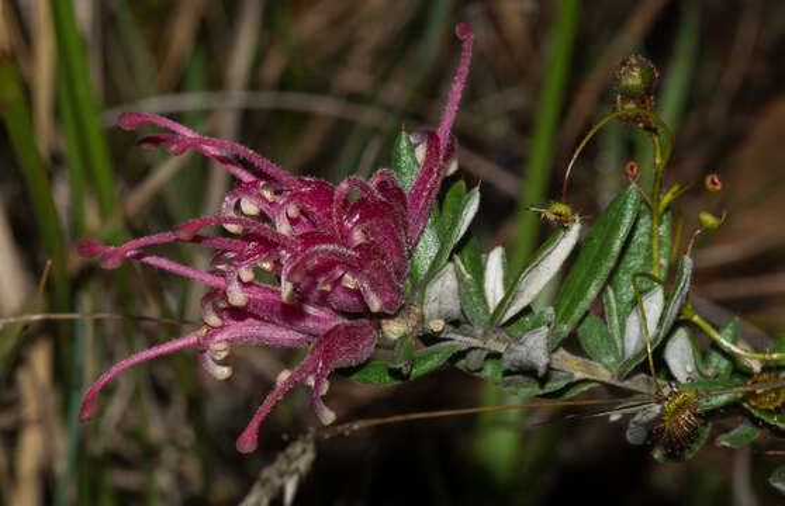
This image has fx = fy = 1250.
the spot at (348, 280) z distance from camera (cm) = 10.7
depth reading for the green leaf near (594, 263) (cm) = 11.6
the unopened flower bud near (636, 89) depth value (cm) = 11.2
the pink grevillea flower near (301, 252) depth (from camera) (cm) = 10.5
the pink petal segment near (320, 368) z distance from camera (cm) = 10.6
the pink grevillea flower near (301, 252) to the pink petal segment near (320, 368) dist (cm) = 1.0
